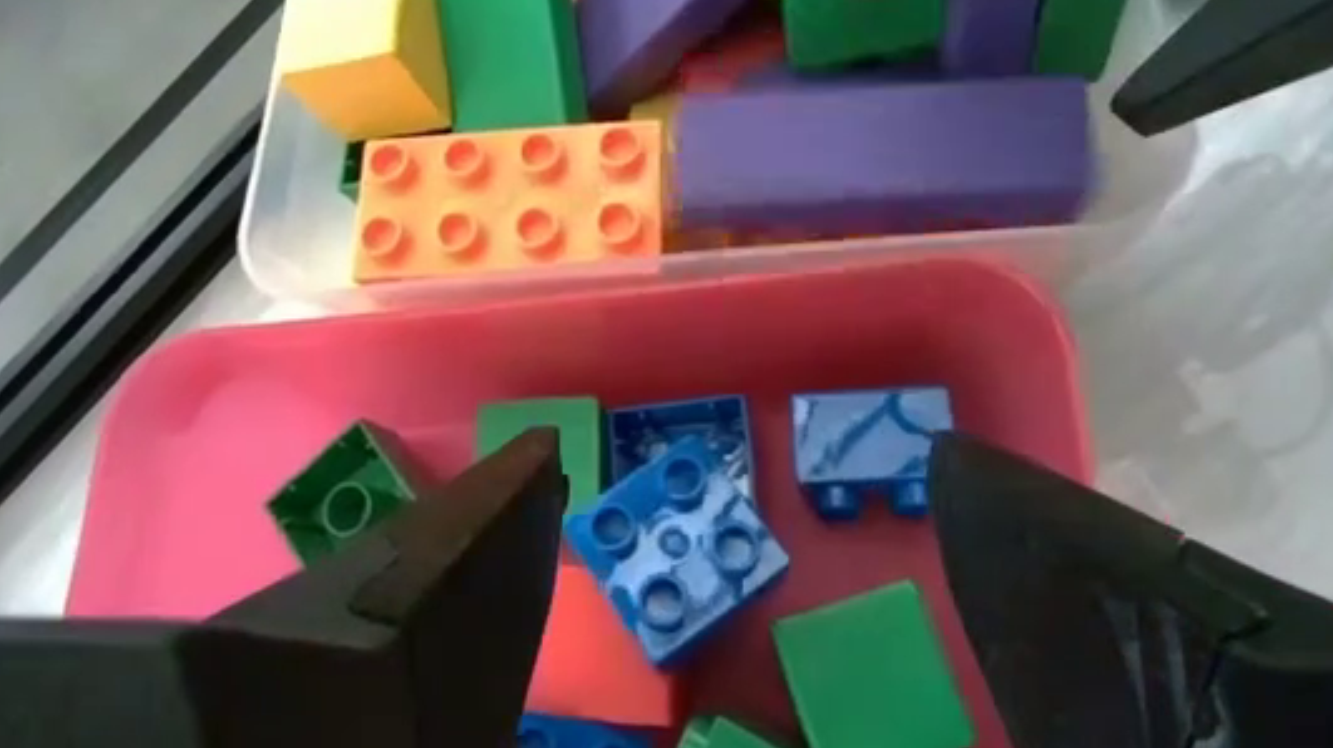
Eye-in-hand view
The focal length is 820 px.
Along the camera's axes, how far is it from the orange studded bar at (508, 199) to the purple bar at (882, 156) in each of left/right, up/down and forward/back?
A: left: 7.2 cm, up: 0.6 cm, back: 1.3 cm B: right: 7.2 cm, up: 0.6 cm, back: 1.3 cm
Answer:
B
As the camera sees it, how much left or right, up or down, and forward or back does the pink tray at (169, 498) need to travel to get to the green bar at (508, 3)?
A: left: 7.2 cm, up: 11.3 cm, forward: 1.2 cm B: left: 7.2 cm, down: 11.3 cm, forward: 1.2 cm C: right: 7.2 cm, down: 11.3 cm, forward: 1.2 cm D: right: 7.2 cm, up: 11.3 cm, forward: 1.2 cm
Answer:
D
